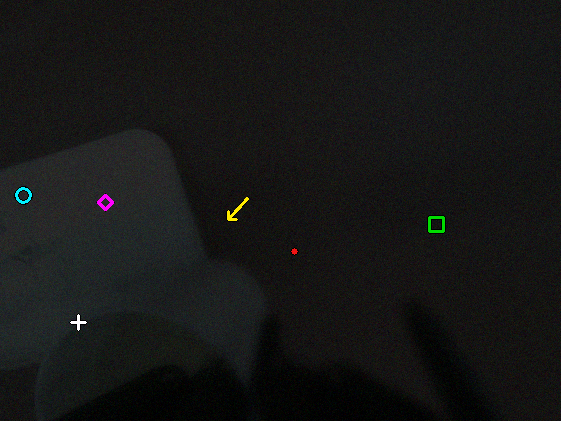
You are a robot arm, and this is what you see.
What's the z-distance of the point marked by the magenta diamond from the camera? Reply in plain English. It's 36.4 cm away.
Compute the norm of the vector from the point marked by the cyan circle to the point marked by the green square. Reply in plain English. Close to 44.6 cm.
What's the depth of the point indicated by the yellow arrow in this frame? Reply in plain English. 36.3 cm or so.
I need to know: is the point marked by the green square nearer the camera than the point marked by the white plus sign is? No
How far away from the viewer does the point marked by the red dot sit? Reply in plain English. It's 36.5 cm away.
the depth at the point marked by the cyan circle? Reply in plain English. The depth is 36.8 cm.
